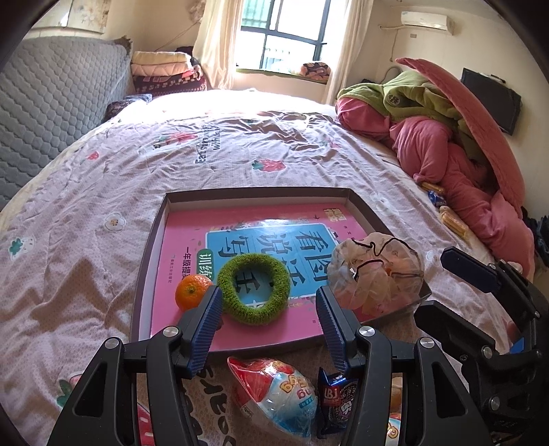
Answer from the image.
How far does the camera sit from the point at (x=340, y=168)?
48.2 cm

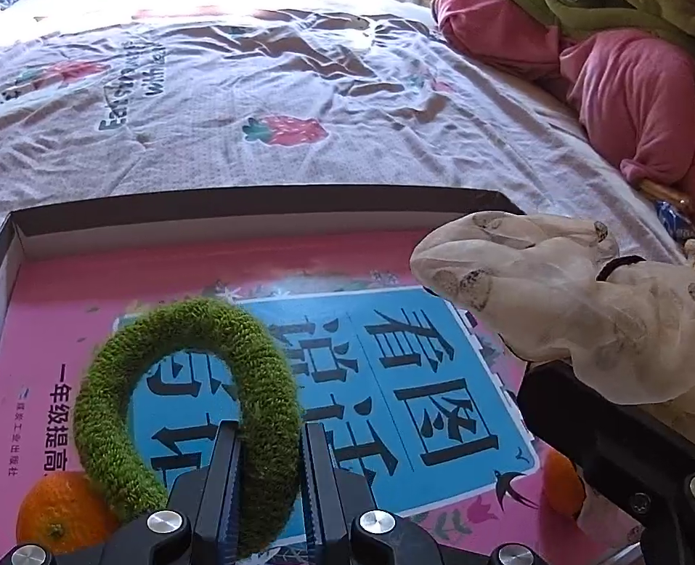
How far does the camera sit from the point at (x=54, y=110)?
31.6 cm

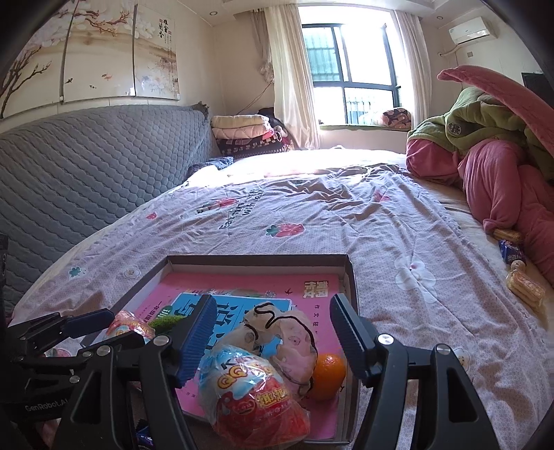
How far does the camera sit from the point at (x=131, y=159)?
82.3 cm

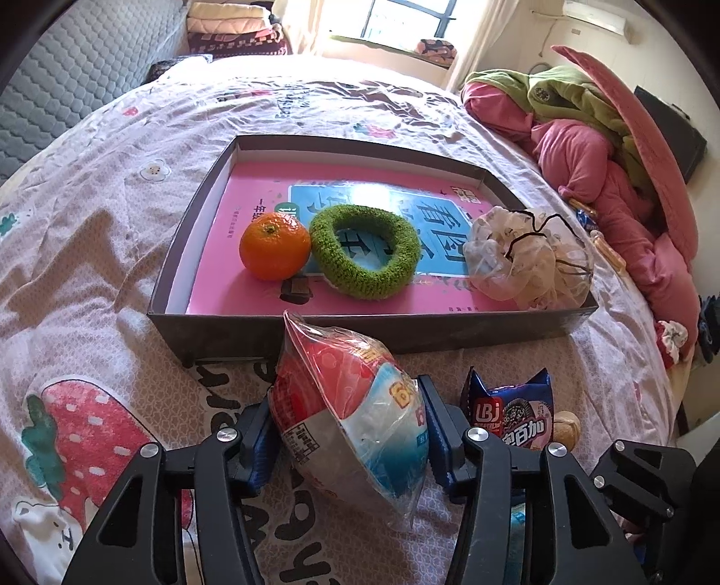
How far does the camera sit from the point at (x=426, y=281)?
18.0 cm

